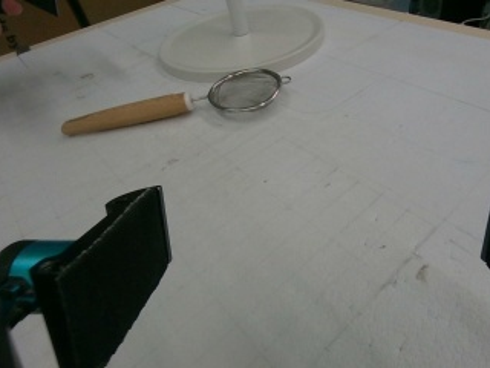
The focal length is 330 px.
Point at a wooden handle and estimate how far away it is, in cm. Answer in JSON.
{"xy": [170, 105], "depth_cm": 30.2}
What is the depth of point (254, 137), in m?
0.277
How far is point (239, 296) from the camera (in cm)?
17.7
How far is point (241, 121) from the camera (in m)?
0.295
